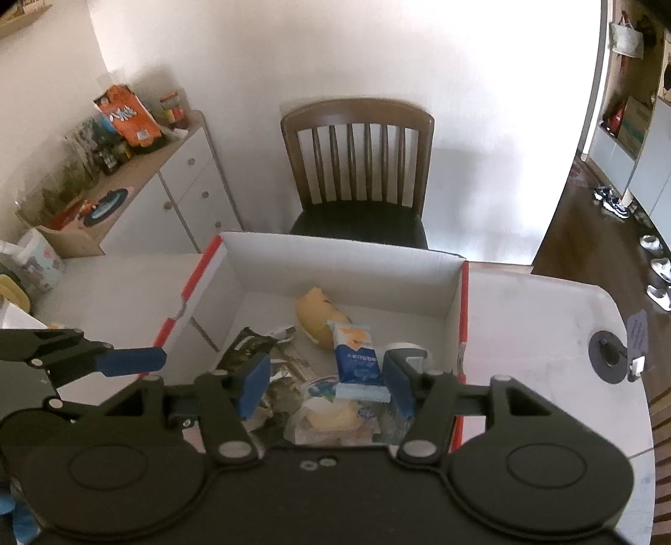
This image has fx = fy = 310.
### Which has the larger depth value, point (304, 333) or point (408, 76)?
point (408, 76)

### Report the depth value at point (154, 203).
0.631 meters

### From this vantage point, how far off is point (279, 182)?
0.970 meters

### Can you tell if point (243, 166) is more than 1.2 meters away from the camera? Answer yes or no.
no

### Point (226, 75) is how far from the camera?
0.672 meters

